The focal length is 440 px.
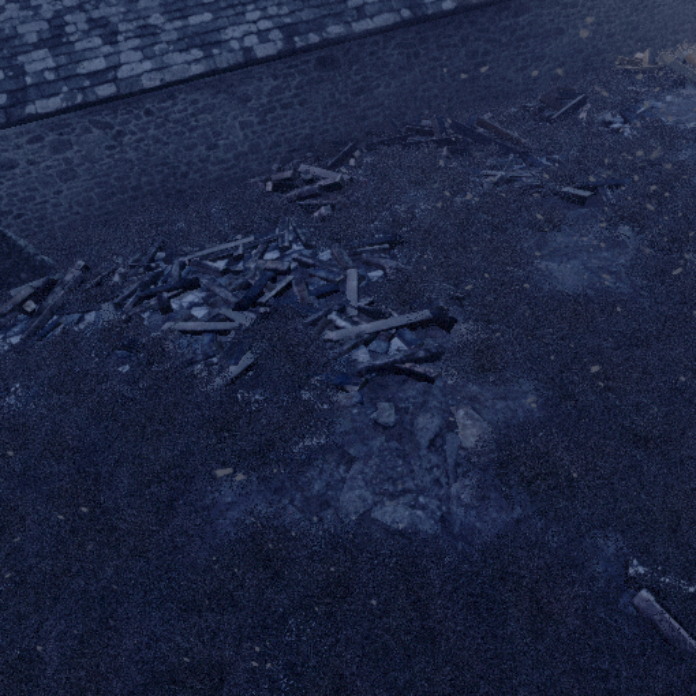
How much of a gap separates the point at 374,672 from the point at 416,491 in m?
1.66

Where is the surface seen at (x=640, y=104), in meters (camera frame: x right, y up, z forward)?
(7.86, 6.54, 11.55)

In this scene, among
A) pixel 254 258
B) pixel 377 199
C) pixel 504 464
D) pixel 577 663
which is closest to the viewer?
pixel 577 663

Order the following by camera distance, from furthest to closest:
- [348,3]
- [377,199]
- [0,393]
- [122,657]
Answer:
1. [348,3]
2. [377,199]
3. [0,393]
4. [122,657]

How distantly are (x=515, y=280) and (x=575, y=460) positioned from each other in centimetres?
300

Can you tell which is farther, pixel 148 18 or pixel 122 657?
pixel 148 18

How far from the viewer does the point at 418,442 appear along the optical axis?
4.94 meters

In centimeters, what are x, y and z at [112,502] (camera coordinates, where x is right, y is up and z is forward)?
(-250, -164, 468)

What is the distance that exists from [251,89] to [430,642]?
11617mm

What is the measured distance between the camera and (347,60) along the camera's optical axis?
35.9 feet

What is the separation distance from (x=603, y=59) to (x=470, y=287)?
12072mm

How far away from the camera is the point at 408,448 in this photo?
4.87 m

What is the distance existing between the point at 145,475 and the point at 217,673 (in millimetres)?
2166

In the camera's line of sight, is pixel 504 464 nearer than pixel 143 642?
No

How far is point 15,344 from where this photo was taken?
7458mm

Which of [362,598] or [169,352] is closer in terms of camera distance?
[362,598]

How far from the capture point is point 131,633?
373 centimetres

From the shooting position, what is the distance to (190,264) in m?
8.97

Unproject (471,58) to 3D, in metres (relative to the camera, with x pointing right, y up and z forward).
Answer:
(3.43, 8.04, 11.94)

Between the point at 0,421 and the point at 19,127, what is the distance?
7.18 metres

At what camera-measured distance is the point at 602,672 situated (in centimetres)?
303

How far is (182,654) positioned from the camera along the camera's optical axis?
3589mm

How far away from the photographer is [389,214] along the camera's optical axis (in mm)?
8638
